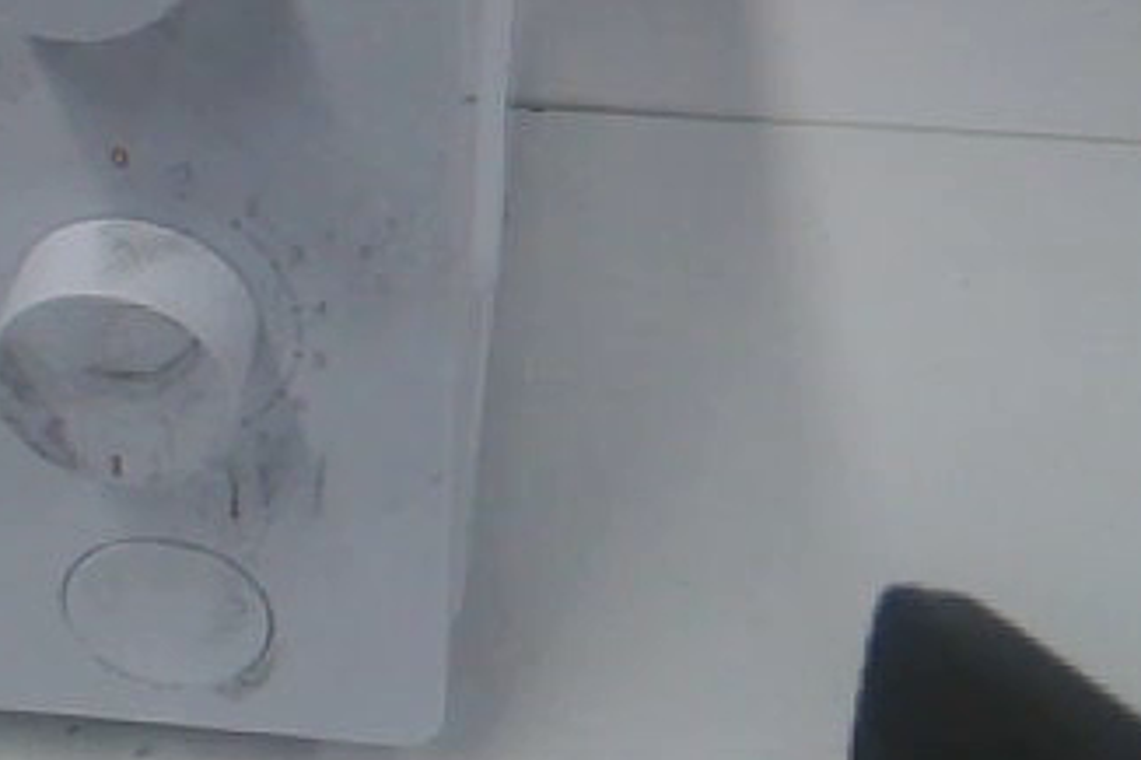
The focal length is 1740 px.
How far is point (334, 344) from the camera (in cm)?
25.4
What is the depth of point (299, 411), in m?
0.262
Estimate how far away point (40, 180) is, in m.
0.244
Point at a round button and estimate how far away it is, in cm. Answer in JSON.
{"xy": [162, 611], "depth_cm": 29.3}
